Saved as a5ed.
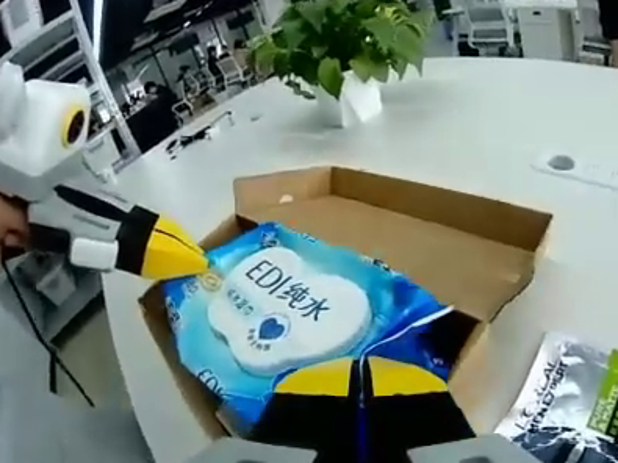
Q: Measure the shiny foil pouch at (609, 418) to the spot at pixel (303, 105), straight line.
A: around 1.049 meters
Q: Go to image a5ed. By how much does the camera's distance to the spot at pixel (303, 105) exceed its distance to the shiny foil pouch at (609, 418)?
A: around 0.869 meters
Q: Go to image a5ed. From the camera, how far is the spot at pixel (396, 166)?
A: around 0.500 meters
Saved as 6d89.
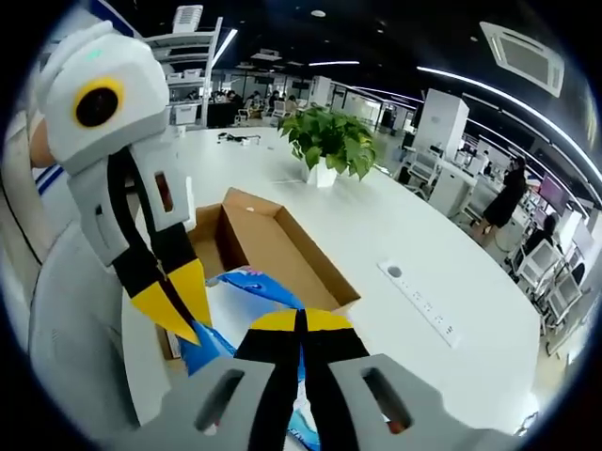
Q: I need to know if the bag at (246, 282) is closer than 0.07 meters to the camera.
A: no
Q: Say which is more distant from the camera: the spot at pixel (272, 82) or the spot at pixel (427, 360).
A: the spot at pixel (272, 82)
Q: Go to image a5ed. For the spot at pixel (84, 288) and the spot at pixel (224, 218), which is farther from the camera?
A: the spot at pixel (84, 288)
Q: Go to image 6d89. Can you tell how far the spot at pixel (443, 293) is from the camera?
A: around 0.392 meters
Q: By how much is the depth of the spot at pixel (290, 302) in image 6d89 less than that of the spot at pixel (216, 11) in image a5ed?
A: 4.995 meters
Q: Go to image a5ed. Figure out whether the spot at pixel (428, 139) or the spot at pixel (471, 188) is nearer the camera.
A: the spot at pixel (471, 188)
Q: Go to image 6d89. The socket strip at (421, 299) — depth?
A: around 0.376 meters
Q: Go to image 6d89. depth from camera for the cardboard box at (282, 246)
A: around 0.409 meters
